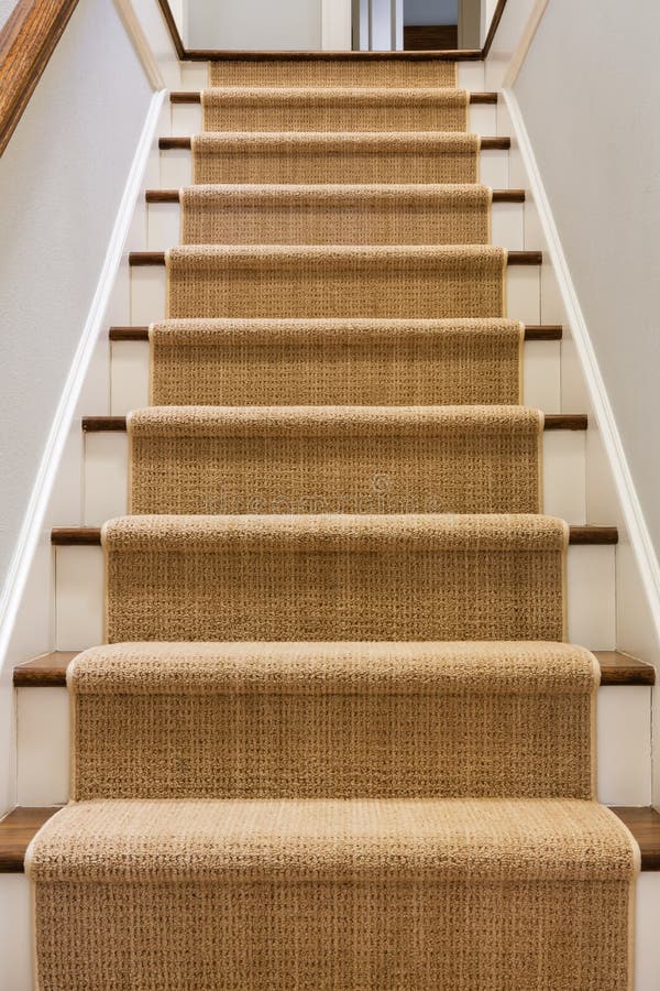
Q1. Tell me the distance between the woven beige carpet at (331, 721) and the carpet stair runner at (336, 459).
A1. 0.54 meters

Q2. Compute the depth of the carpet stair runner at (336, 459) in camera coordinates.
A2. 2.33 meters

Q3. depth from camera for the spot at (370, 211)
A3. 2.94 meters

Q4. Please report the distance between the lens and the woven beige carpet at (331, 721).
A4. 1.98 meters

Q5. i need the depth for the stair tread at (57, 668)
A5. 1.98 meters

Q6. how far away is the stair riser at (611, 742) from the dark wood stair nosing at (95, 535)
A6. 0.88 meters

Q7. Check whether the distance from the camera to the stair riser at (611, 742) exceeds 1 meter. True or false?
A7. True

